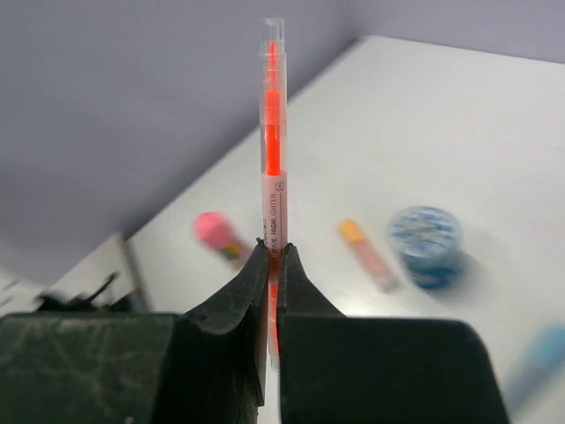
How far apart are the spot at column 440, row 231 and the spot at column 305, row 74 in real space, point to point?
I get 57.5cm.
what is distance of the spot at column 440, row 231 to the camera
About 34.4cm from the camera.
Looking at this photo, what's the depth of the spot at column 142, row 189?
Maybe 71.9cm.
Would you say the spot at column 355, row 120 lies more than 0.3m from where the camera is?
Yes
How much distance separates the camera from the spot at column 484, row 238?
I'd say 39.1cm.
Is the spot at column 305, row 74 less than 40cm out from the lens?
No
